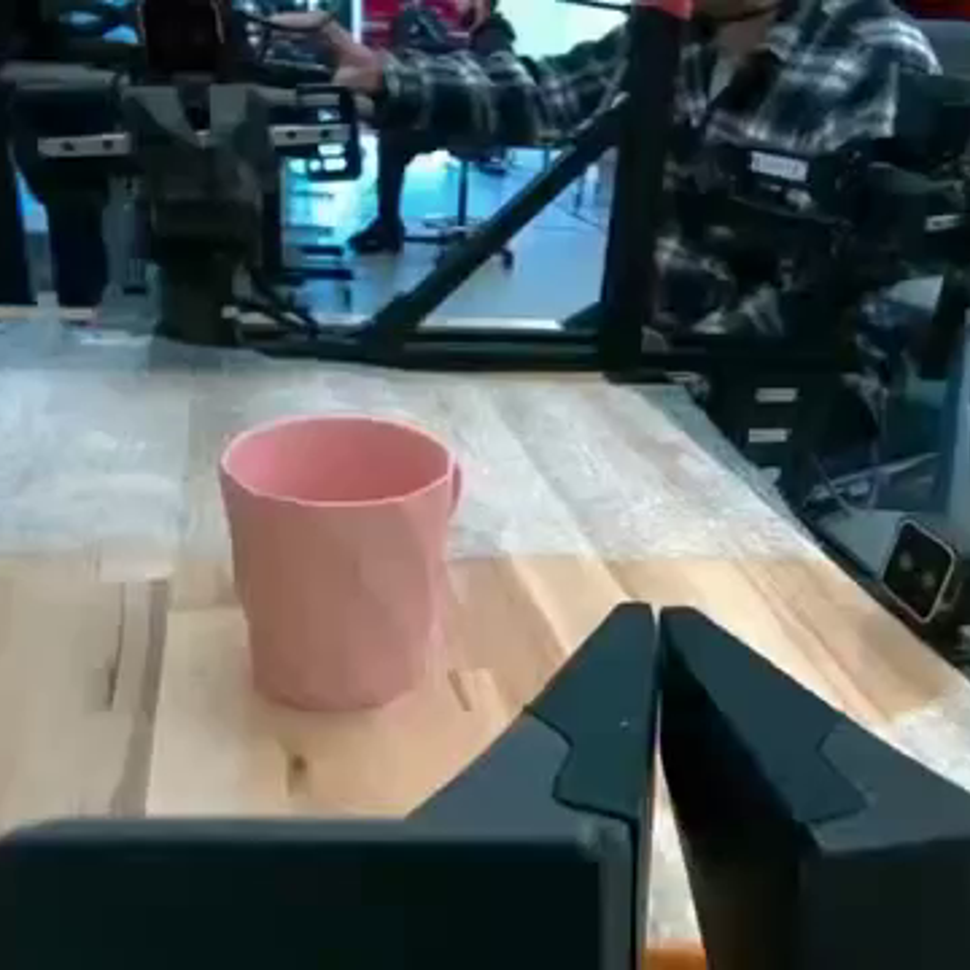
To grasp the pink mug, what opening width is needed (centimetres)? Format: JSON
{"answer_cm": 7.8}
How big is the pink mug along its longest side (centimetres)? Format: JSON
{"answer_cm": 11.8}
